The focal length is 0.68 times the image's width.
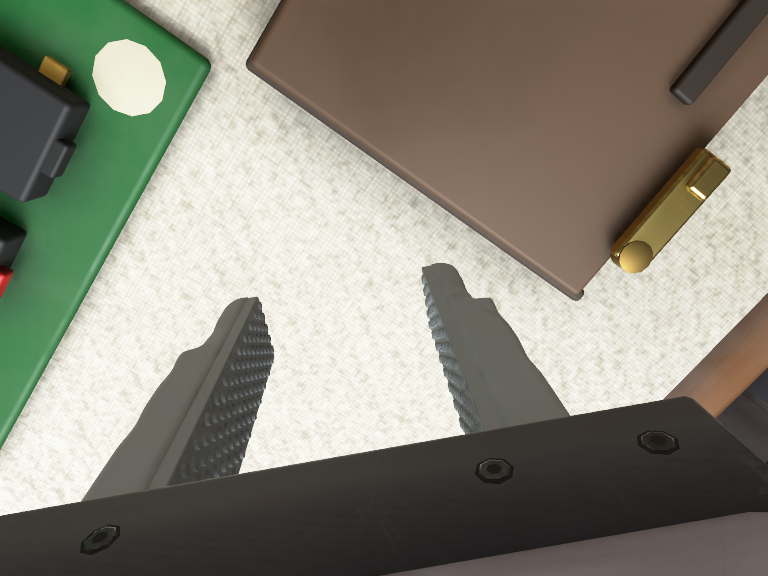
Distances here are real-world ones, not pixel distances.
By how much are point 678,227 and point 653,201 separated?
1.7cm

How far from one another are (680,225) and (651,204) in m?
0.016

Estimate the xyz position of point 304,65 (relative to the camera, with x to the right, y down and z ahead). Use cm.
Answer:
(-3.4, -9.5, 22.6)

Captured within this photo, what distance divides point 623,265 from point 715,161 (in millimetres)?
58

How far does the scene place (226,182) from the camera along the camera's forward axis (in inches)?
11.55

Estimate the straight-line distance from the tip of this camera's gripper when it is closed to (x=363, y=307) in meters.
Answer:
0.136

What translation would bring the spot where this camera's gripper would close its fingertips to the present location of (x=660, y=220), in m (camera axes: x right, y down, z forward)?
(0.141, -0.040, 0.060)

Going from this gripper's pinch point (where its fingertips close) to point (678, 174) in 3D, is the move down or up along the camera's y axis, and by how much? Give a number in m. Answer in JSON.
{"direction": "up", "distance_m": 0.060}

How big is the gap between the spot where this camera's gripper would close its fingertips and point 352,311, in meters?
0.137

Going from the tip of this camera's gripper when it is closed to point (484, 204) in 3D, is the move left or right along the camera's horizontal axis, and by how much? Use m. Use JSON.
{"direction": "right", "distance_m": 0.061}

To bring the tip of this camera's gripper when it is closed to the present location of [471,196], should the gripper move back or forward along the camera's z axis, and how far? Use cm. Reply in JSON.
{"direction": "forward", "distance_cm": 6.5}

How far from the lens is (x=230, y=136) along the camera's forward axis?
28.5 cm

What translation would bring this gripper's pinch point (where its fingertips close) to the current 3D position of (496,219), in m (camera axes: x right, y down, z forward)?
(0.067, -0.041, 0.069)

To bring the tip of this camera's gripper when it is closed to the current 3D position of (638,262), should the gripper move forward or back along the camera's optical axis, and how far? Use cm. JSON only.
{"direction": "forward", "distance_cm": 6.4}

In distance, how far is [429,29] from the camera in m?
0.224

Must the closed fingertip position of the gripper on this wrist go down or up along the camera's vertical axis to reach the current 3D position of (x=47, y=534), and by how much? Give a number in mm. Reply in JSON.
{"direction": "down", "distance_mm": 24}

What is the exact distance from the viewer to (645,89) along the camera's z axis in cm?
23.7

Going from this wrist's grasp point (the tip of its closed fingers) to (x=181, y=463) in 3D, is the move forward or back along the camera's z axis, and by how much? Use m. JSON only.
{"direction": "back", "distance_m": 0.085}

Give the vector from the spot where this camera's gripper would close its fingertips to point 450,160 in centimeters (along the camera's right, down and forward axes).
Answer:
(4.4, -6.7, 5.8)

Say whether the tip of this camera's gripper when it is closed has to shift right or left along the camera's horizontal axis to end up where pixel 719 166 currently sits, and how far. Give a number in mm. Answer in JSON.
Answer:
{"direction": "right", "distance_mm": 160}
